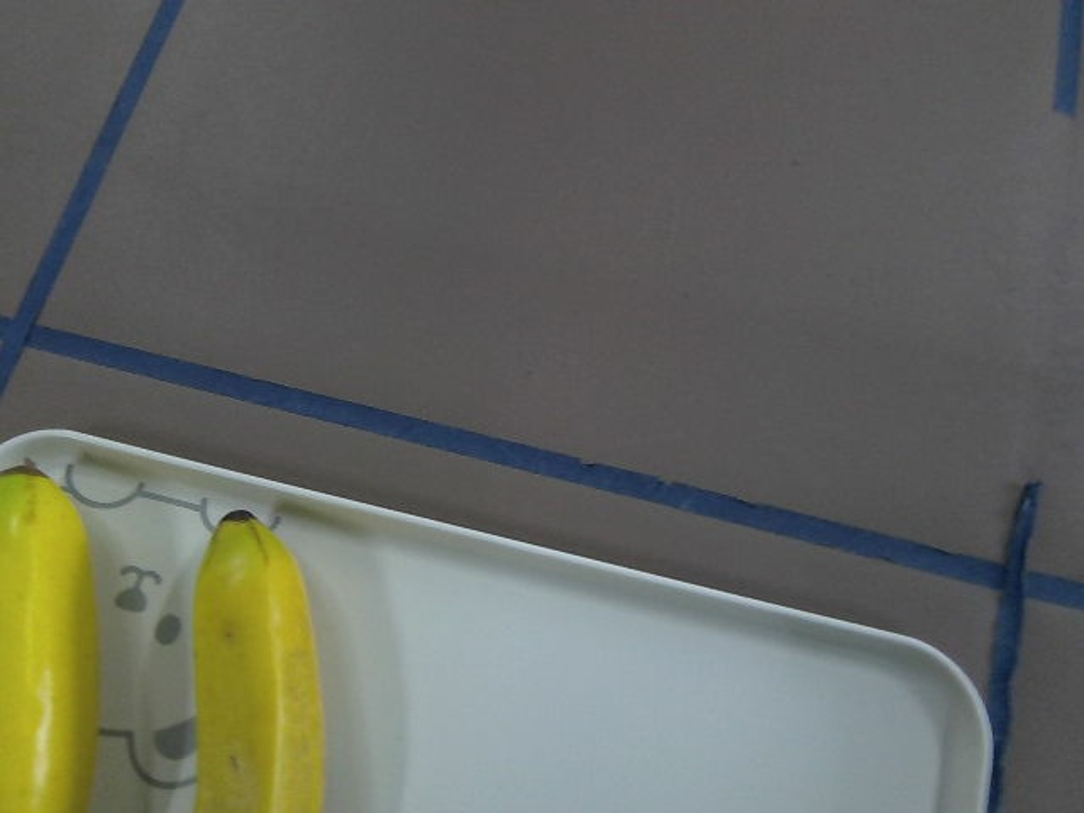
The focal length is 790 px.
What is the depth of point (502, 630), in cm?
28.6
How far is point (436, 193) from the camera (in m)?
0.336
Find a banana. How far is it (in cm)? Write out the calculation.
Pixel: (258, 668)
Opposite edges: (195, 663), (317, 661)
Size in the image = √((317 - 195)² + (663 - 661)²) = 122 px
True size ≈ 4.0 cm
Depth = focal length · true size / size in the image = 790 · 4.0 / 122 = 25.9 cm
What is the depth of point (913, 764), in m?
0.273
